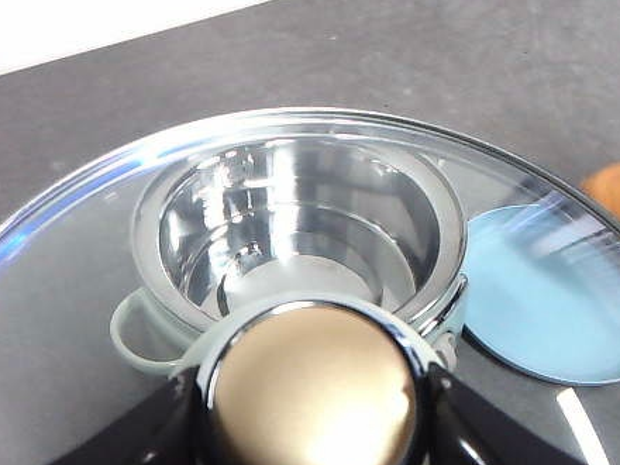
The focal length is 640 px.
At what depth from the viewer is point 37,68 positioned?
32.10 inches

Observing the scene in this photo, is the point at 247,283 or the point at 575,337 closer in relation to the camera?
the point at 247,283

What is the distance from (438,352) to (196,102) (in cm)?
47.5

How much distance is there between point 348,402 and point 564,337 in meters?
0.48

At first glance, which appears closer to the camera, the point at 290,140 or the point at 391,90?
the point at 290,140

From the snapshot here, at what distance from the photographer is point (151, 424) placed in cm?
10.1

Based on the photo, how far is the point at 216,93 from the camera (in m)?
0.78

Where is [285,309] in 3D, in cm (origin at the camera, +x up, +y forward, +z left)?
(-1.4, 11.8, 0.5)

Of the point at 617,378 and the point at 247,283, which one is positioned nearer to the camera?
the point at 247,283

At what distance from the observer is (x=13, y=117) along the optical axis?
2.453ft

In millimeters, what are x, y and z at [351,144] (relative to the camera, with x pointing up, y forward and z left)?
(30, 220, -14)

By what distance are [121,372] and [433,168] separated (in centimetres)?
29.5

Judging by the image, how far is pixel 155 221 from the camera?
1.168 ft

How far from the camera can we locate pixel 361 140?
217 mm

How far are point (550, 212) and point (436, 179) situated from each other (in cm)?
26.5

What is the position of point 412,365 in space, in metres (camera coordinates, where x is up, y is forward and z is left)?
(-0.024, 0.113, -0.018)

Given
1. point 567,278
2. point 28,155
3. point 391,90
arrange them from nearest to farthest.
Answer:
point 567,278, point 28,155, point 391,90

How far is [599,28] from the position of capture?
2.910 ft

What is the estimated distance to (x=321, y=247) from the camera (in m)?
0.47

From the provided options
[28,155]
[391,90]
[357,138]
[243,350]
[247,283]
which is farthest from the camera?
[391,90]

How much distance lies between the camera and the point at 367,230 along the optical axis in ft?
1.55

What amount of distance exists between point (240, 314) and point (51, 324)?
48.2 centimetres

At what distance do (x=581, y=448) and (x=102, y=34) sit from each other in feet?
2.41
